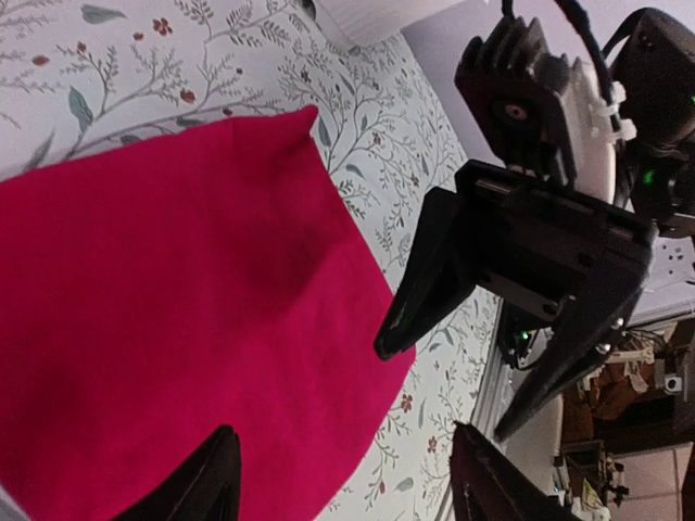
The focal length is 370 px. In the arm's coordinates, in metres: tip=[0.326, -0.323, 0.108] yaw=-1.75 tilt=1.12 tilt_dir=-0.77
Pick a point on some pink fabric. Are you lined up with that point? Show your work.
Pink fabric: at (193, 287)
Going straight down, the gripper lands at: (191, 419)
Offset right in the image ~ -0.007 m
Offset up in the image ~ 0.064 m
Image right, in the arm's axes = (cos(yaw), sin(yaw)) = (cos(-1.75), sin(-1.75)) = (-0.178, -0.984)
Image up, in the arm's axes = (-sin(yaw), cos(yaw)) = (0.984, -0.178)
Move = offset right * image right + offset up * image up = -0.007 * (-0.178, -0.984) + 0.064 * (0.984, -0.178) = (0.064, -0.005) m
Target = tip + move = (0.326, -0.323) + (0.064, -0.005) = (0.390, -0.328) m
Distance to move = sqrt(0.064**2 + (-0.005)**2) = 0.064 m
Lined up (within 0.02 m)? 0.064 >= 0.02, so no
